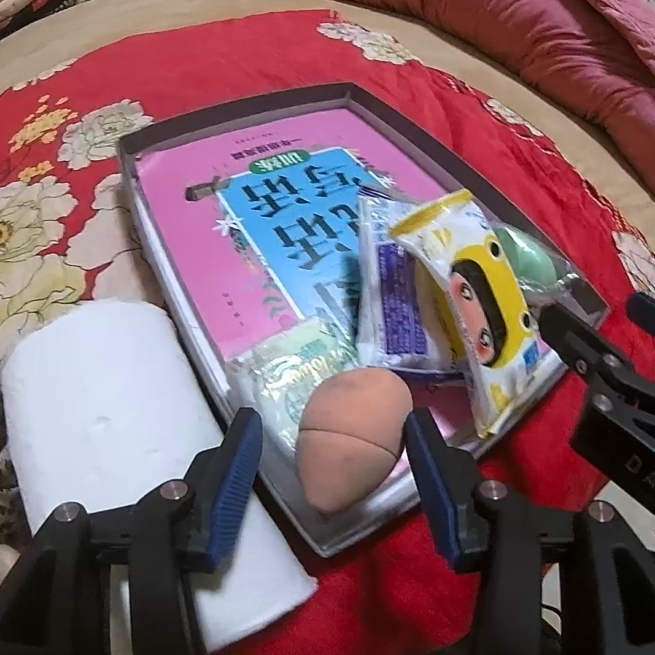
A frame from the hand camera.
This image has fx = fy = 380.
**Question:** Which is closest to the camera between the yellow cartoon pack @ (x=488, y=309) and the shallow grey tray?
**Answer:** The yellow cartoon pack.

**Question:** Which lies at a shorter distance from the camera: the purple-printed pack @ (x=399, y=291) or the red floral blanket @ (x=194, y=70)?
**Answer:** The purple-printed pack.

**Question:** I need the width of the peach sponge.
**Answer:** 3.5 cm.

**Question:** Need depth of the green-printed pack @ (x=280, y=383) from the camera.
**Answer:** 15.5 cm.

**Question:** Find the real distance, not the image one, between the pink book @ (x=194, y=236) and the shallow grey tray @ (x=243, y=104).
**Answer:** 14.0 cm.

